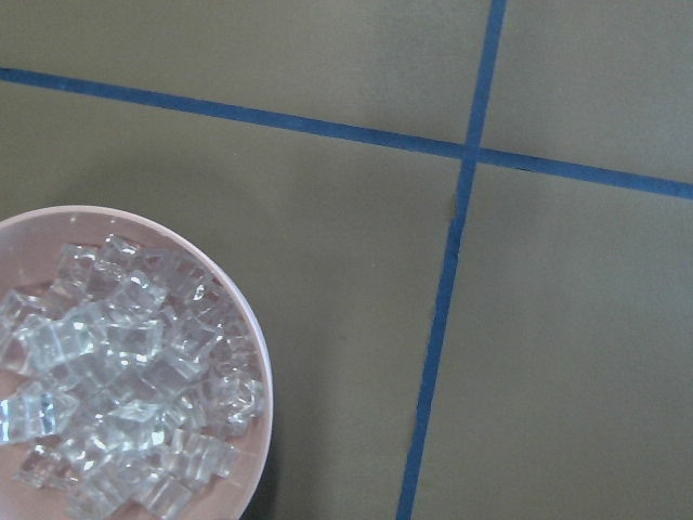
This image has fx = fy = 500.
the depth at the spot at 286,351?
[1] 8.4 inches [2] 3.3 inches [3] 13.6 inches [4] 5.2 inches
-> 3
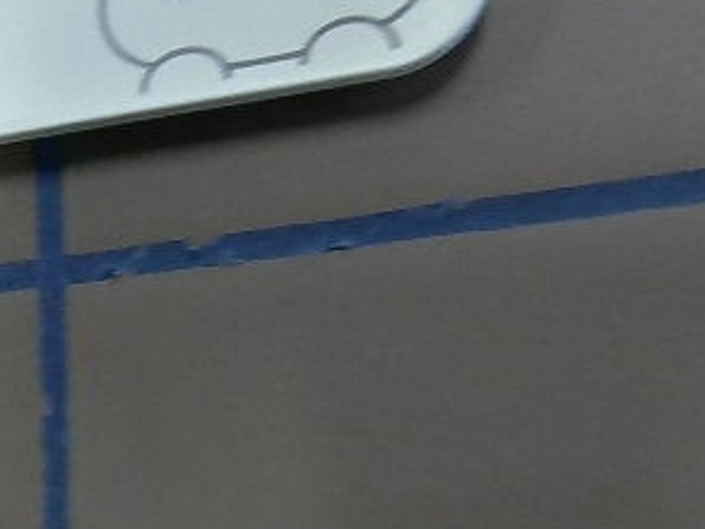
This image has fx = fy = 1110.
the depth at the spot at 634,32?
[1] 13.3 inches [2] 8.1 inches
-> 1
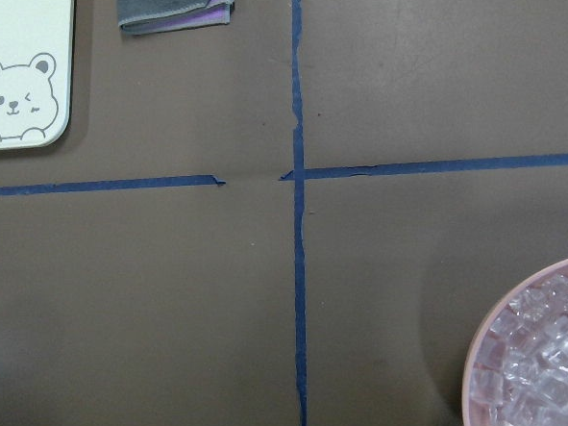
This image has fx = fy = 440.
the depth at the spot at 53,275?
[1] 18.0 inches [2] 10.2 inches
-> 1
